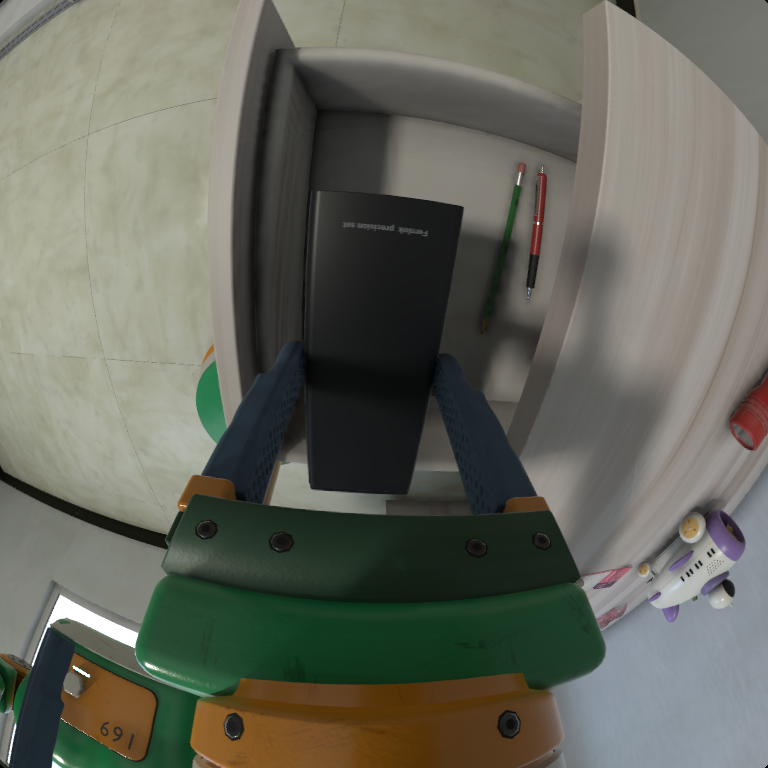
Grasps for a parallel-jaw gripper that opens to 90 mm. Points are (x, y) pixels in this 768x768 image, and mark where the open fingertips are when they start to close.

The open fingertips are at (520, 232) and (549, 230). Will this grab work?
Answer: Yes

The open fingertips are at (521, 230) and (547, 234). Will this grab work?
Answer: Yes

